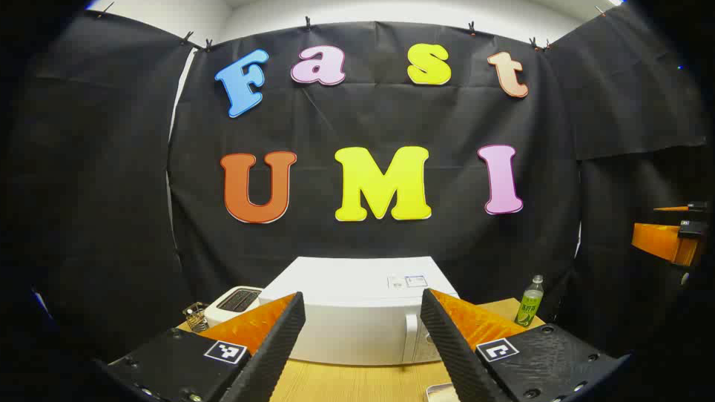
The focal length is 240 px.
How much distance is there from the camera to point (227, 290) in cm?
82.4

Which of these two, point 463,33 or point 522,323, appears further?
point 463,33

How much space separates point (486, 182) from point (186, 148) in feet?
3.968

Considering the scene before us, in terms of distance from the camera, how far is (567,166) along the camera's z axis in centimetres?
66.9

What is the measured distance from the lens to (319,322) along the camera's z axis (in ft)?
1.322

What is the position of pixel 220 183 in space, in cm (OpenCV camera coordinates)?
(-53.8, -7.2, 81.9)

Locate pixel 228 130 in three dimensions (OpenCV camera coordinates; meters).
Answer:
(-0.526, -0.316, 0.822)

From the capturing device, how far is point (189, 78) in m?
0.763

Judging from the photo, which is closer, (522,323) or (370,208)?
(522,323)

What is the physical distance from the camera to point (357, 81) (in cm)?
83.1

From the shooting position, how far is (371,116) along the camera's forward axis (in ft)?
2.744

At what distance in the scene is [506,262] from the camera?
30.58 inches

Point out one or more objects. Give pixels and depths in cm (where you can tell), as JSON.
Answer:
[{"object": "wooden table", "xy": [354, 397]}, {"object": "white microwave", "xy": [346, 323], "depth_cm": 39.8}, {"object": "white toaster", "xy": [231, 302], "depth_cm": 48.6}, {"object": "glass", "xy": [196, 315]}]

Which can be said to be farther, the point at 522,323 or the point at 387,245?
the point at 387,245

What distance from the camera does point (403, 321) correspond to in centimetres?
39.2

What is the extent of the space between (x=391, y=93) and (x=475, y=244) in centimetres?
73.6

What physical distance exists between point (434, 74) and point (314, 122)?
21.53 inches

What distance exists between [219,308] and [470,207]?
0.875 metres
